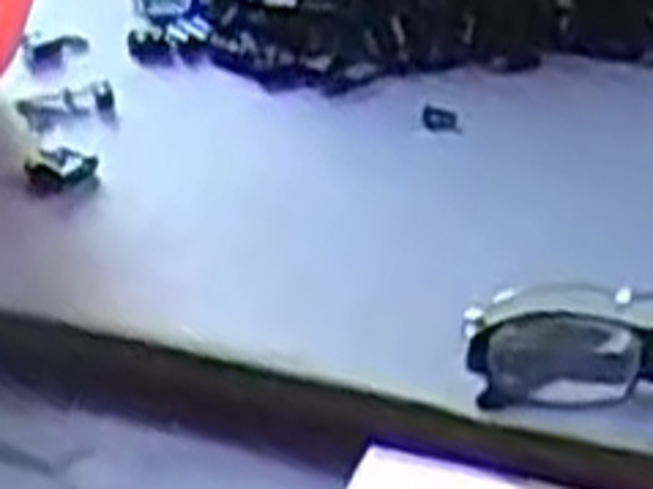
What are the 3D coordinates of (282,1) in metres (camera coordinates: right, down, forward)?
(-0.023, -0.128, 0.988)

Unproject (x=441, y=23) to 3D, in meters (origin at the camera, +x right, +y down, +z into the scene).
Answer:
(0.062, -0.120, 1.017)

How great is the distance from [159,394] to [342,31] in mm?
329

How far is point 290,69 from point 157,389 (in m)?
0.300

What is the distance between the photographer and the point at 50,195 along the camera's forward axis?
846 mm

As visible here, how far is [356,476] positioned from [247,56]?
375mm

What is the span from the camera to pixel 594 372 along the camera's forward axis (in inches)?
26.44

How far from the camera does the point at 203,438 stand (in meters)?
0.684

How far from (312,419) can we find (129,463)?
6.9 cm

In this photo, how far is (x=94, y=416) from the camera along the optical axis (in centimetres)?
69.5

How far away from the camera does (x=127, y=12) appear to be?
1.032 meters

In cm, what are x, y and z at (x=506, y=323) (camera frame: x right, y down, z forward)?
(6.6, 2.9, 68.8)

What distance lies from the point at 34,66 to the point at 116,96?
66 millimetres

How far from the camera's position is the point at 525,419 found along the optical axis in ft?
2.181

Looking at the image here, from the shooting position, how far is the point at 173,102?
36.13 inches

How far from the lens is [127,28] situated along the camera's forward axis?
1019mm

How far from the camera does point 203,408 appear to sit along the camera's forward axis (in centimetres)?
68.7
